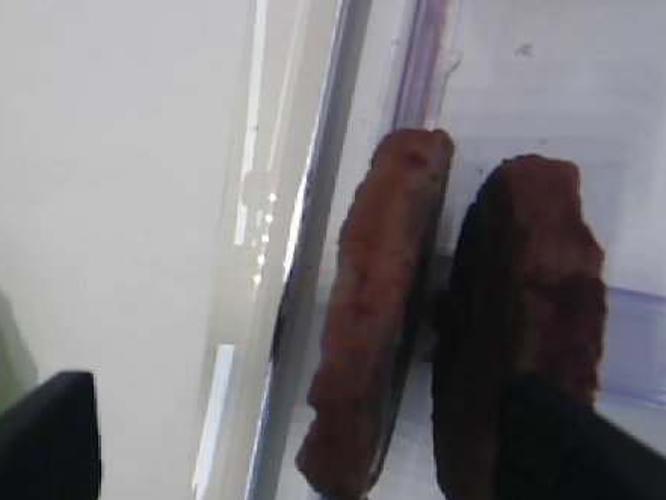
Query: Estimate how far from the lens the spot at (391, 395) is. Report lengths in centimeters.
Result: 15.4 centimeters
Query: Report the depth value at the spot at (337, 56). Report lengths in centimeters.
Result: 22.4 centimeters
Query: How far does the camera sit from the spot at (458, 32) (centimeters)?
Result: 22.5 centimeters
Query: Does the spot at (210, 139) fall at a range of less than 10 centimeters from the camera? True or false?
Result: false
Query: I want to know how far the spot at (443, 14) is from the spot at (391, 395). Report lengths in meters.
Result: 0.125 meters
